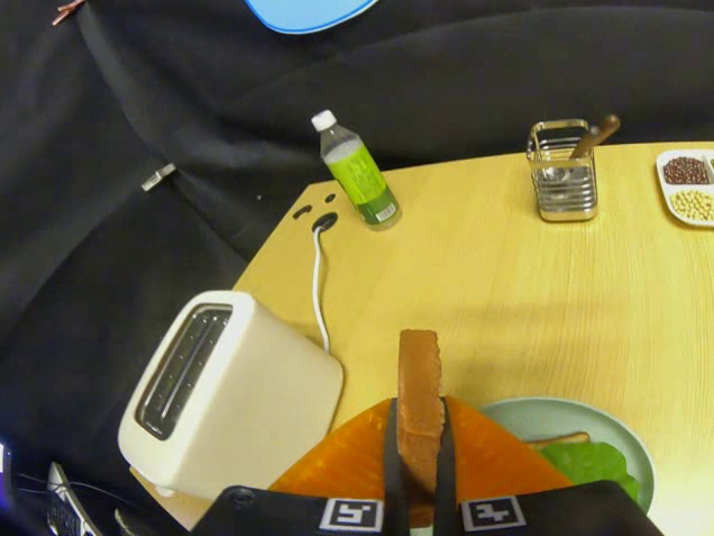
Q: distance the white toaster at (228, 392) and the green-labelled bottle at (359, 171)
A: Straight line: 35.5 centimeters.
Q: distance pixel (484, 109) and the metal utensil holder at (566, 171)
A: Straight line: 24.2 centimeters.
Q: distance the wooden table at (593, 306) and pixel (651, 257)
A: Straight line: 9.6 centimeters.
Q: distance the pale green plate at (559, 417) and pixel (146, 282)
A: Straight line: 93.7 centimeters.
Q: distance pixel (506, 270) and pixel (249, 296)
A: Straight line: 26.9 centimeters.
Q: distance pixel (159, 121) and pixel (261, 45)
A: Straight line: 38.6 centimeters.
